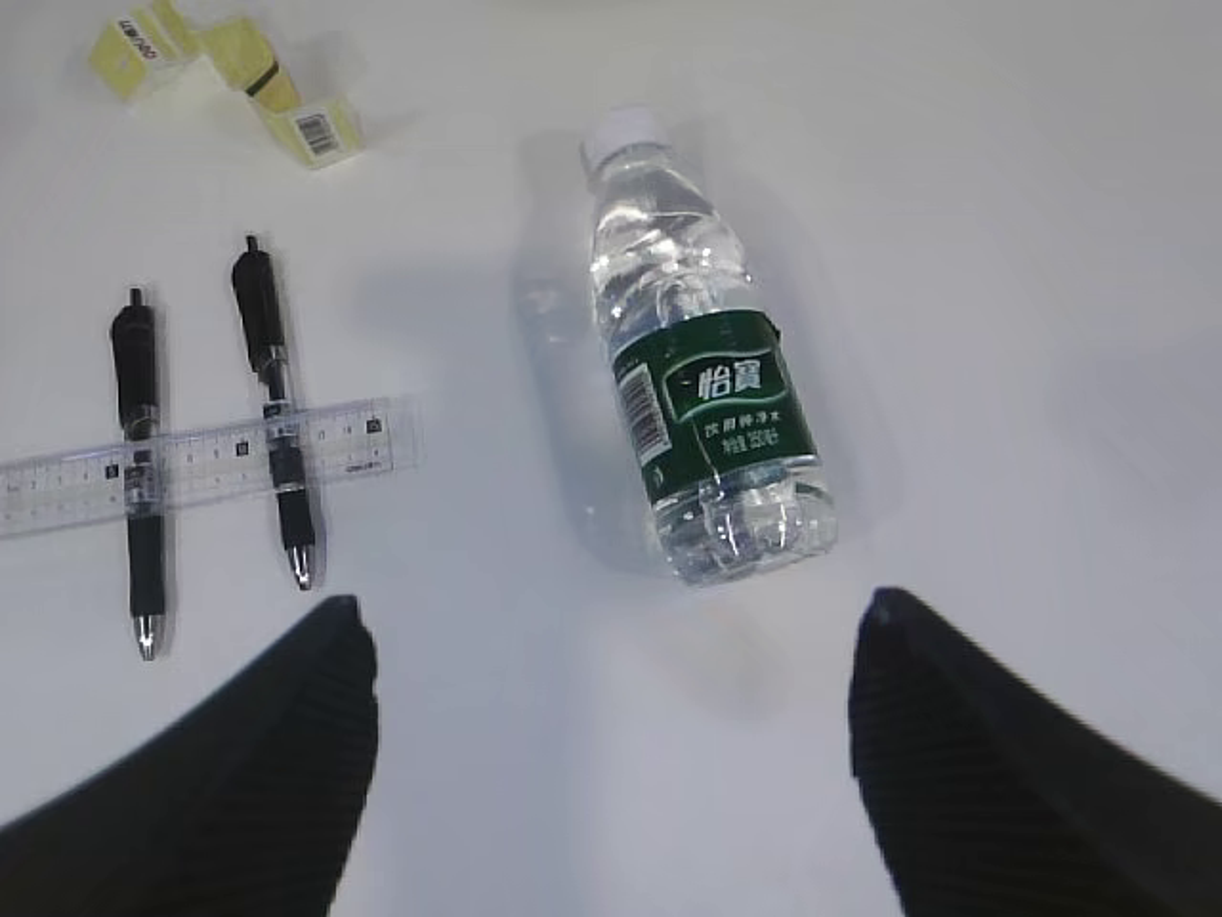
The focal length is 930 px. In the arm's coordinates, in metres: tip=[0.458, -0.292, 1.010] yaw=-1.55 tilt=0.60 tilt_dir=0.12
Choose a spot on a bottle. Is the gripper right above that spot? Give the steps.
Bottle: pixel (732, 469)
Spot straight below the gripper: (635, 596)
Offset right in the image ≈ 0.032 m
Offset up in the image ≈ 0.039 m
Image right, in the arm's axes = (cos(yaw), sin(yaw)) = (cos(-1.55), sin(-1.55)) = (0.021, -1.000)
Image up, in the arm's axes = (-sin(yaw), cos(yaw)) = (1.000, 0.021)
Move = offset right · image right + offset up · image up = 0.032 · (0.021, -1.000) + 0.039 · (1.000, 0.021) = (0.040, -0.031) m
Target = tip + move = (0.458, -0.292) + (0.040, -0.031) = (0.498, -0.323) m
Length of the move = √(0.040² + (-0.031)²) = 0.051 m
Lined up (within 0.02 m)? 0.051 ≥ 0.02, so no
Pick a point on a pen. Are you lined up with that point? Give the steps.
Pen: pixel (252, 272)
Spot straight below the gripper: (635, 596)
Offset right in the image ≈ -0.151 m
Offset up in the image ≈ 0.129 m
Image right, in the arm's axes = (cos(yaw), sin(yaw)) = (cos(-1.55), sin(-1.55)) = (0.021, -1.000)
Image up, in the arm's axes = (-sin(yaw), cos(yaw)) = (1.000, 0.021)
Move = offset right · image right + offset up · image up = -0.151 · (0.021, -1.000) + 0.129 · (1.000, 0.021) = (0.126, 0.154) m
Target = tip + move = (0.458, -0.292) + (0.126, 0.154) = (0.584, -0.138) m
Length of the move = √(0.126² + 0.154²) = 0.199 m
Lined up (within 0.02 m)? 0.199 ≥ 0.02, so no
